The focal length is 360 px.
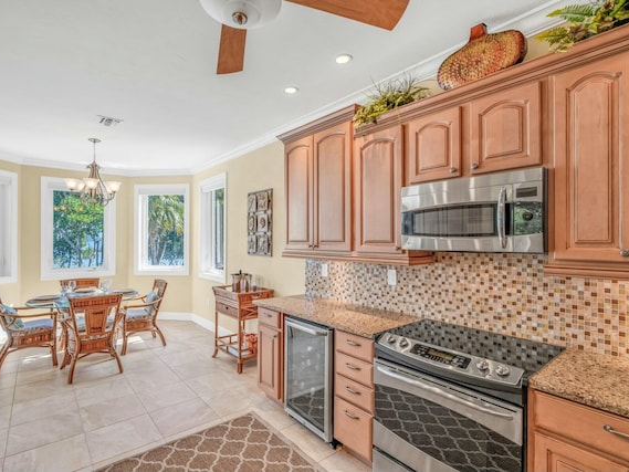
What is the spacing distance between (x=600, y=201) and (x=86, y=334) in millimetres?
4306

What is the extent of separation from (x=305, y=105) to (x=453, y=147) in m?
1.68

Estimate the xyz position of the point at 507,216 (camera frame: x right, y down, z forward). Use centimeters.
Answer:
(96, -10, 184)

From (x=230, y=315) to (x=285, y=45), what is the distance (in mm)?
2836

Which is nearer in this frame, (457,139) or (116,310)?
(457,139)

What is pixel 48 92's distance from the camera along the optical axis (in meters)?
2.91

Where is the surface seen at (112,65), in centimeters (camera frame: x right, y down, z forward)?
(-144, -121, 250)

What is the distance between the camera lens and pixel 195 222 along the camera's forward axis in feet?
19.9

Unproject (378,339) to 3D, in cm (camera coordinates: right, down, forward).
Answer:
(38, 63, 218)

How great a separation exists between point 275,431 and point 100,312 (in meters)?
2.26

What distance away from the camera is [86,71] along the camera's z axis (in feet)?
8.44

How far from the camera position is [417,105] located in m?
2.28

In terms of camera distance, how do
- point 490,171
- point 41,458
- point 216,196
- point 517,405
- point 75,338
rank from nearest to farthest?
point 517,405, point 490,171, point 41,458, point 75,338, point 216,196

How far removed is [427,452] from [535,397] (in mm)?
682

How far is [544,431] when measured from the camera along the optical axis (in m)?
1.52

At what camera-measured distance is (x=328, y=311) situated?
9.26 feet

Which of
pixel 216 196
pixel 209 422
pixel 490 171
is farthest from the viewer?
pixel 216 196

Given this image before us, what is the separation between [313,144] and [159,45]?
132cm

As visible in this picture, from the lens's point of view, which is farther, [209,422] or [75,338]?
[75,338]

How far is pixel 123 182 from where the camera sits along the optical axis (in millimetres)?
6218

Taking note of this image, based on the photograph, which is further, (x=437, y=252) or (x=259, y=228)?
(x=259, y=228)

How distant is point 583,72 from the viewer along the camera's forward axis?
5.41 feet

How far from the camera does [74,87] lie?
284 centimetres
